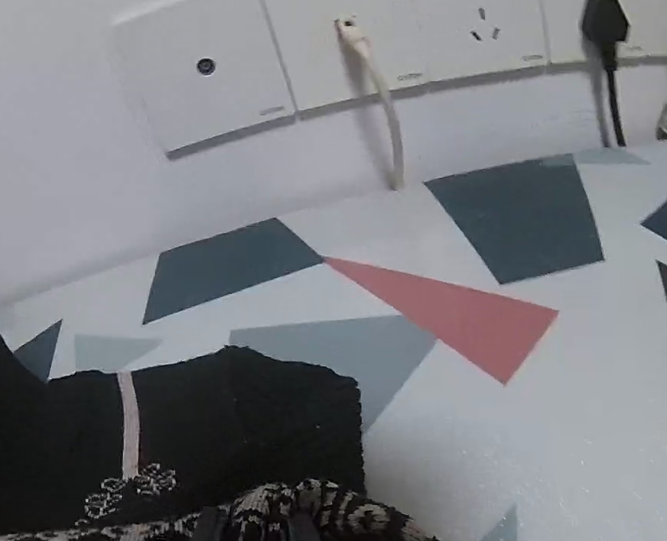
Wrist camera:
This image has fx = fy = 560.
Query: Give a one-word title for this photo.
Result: Clothing
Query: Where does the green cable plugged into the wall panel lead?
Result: The cables plugged into the wall panels are white and black, not green, and they run down toward the patterned surface.
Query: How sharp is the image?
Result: Somewhat soft and grainy
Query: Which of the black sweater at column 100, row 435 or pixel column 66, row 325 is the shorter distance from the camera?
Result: the black sweater at column 100, row 435
